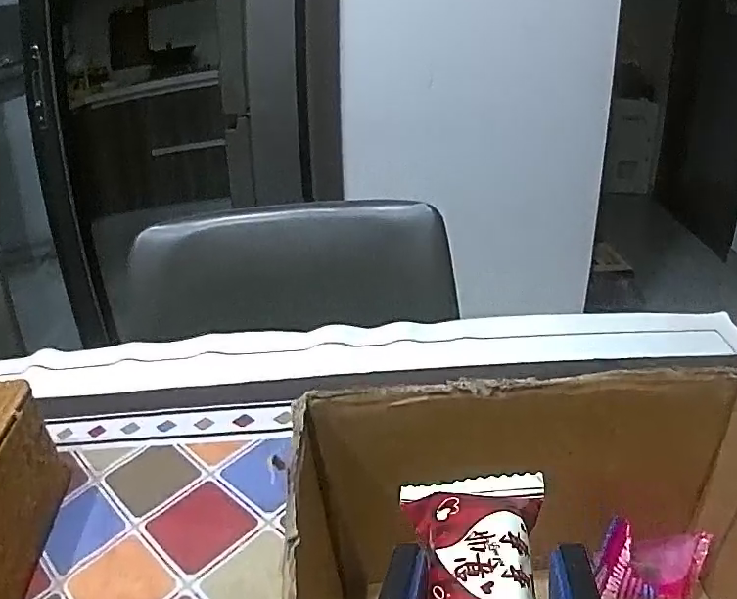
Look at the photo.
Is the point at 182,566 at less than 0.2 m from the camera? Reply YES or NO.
NO
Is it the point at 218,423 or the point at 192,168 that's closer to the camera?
the point at 218,423
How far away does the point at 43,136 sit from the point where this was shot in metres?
1.34 m
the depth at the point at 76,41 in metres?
3.20 m
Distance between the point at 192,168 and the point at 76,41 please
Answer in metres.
1.25 m
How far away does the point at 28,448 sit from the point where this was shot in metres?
0.40 m
